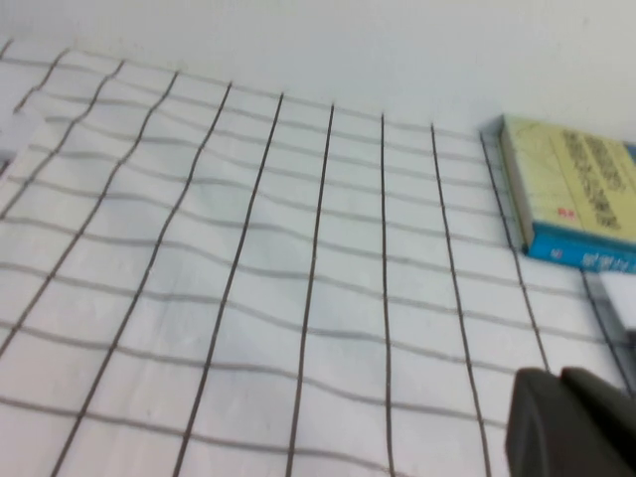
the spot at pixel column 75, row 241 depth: 35.9cm
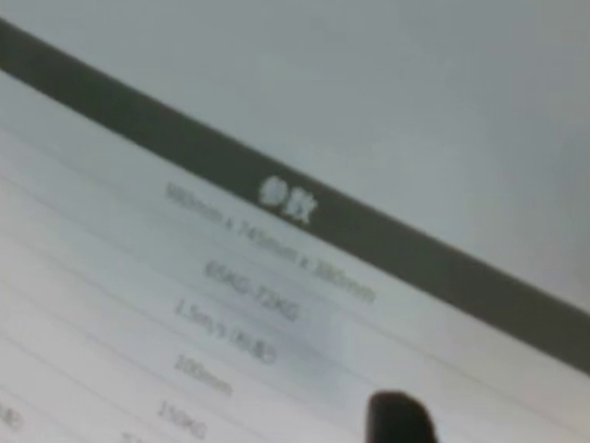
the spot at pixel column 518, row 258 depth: 14.1cm
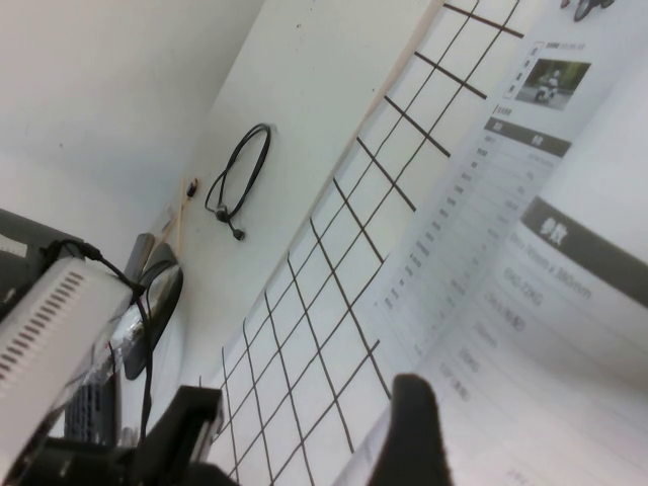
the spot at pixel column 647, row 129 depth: 23.0cm
